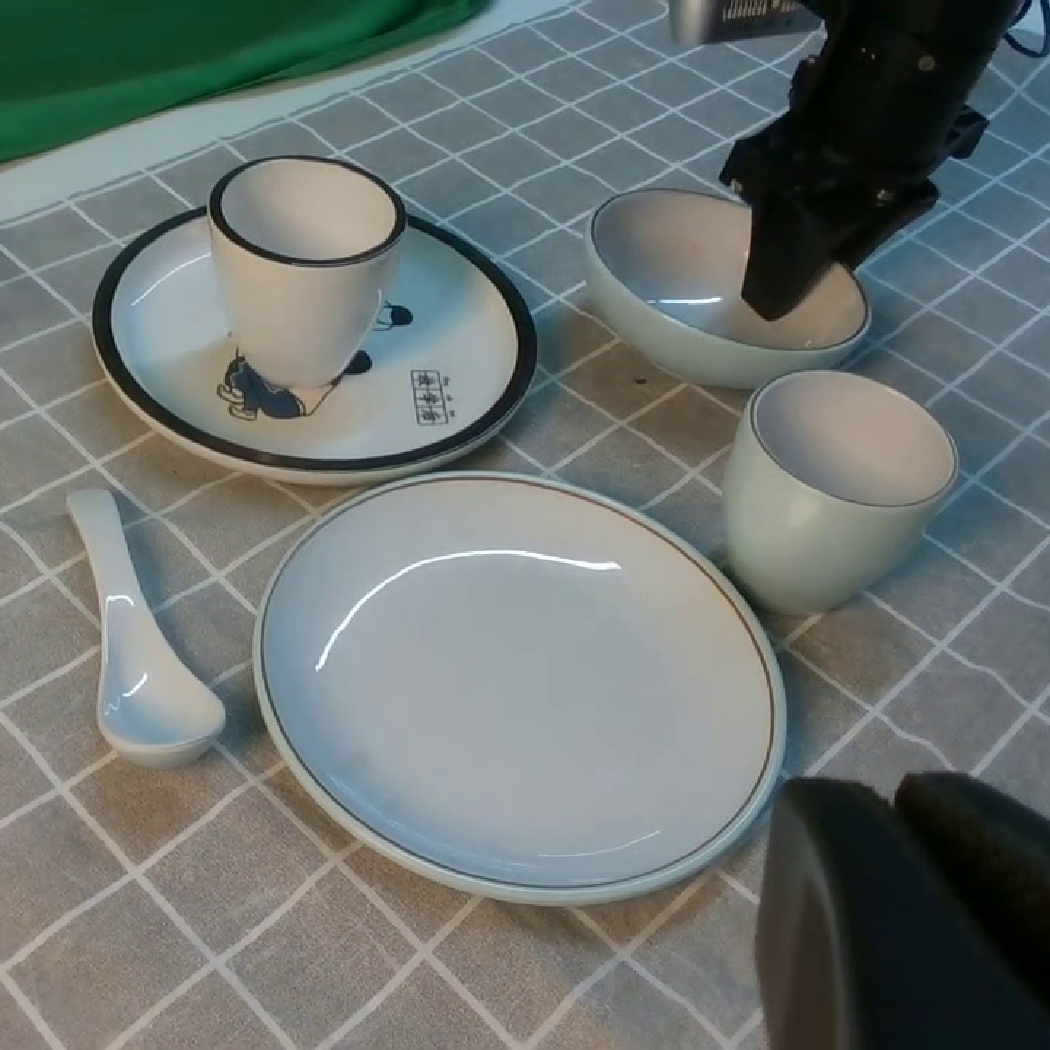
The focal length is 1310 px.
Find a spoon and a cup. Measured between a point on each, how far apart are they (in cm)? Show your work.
Spoon: pixel (158, 705), depth ≈ 43.5 cm
Cup: pixel (306, 220), depth ≈ 53.2 cm
Difference across the image ≈ 18.9 cm
Depth difference = 53.2 - 43.5 = 9.7 cm
Straight-line distance = sqrt(difference across the image^2 + depth difference^2) = sqrt(18.9^2 + 9.7^2) = 21.2 cm
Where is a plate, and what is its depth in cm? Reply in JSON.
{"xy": [519, 683], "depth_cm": 46.2}
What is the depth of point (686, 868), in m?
0.405
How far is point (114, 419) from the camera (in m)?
0.539
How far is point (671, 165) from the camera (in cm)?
72.4
